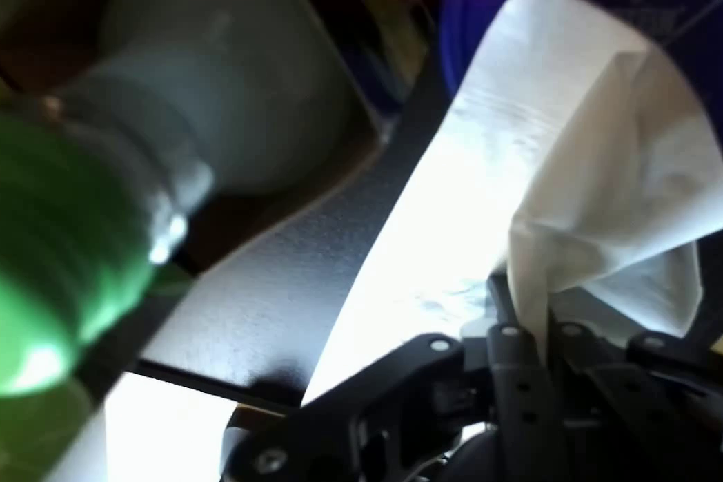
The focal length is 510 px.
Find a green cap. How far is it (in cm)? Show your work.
Position in the image: (65, 268)
Edge pixels: (65, 138), (65, 376)
Size in the image = 376 - 138 = 238 px
Actual size ≈ 2.5 cm
Depth = focal length × actual size / size in the image = 510 × 2.5 / 238 = 5.4 cm
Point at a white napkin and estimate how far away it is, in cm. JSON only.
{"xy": [568, 190], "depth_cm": 14.6}
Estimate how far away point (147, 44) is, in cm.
8.0
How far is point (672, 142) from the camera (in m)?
0.15
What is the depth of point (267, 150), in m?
0.09
